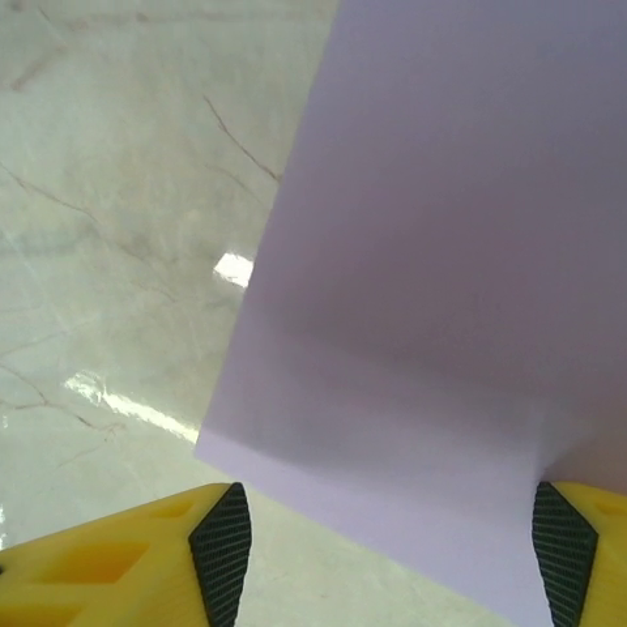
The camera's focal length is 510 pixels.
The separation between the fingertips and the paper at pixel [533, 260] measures 5.1 cm.
